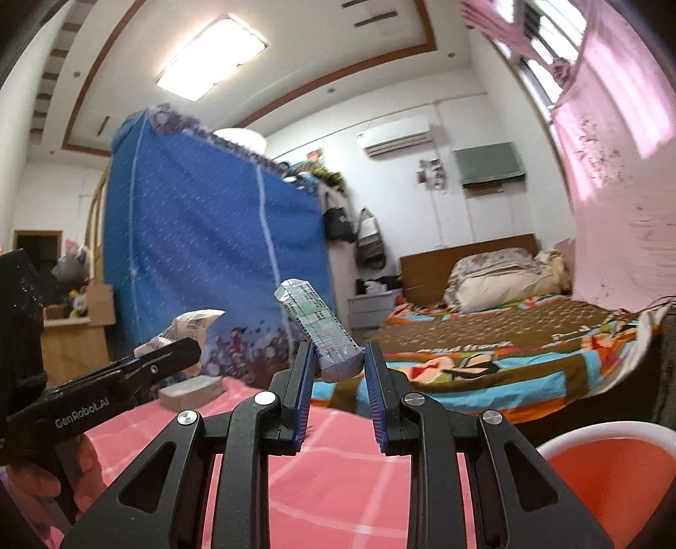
**Question:** Pixel (473, 129) or the green-and-white foil sachet at (319, 327): which one is farther away from the camera? Format: JSON
**Answer:** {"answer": "pixel (473, 129)"}

**Question:** How far into the scene is the blue fabric wardrobe at (202, 261), counting from the camera in centimeters? A rough figure will do. Format: JSON
**Answer:** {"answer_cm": 96}

**Question:** Does the camera see pixel (334, 283) at a greater distance than pixel (196, 305)? Format: JSON
**Answer:** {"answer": true}

**Question:** How far away from the viewer does pixel (268, 313) sit in centimeters? A rough figure will do. Format: JSON
**Answer:** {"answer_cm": 125}

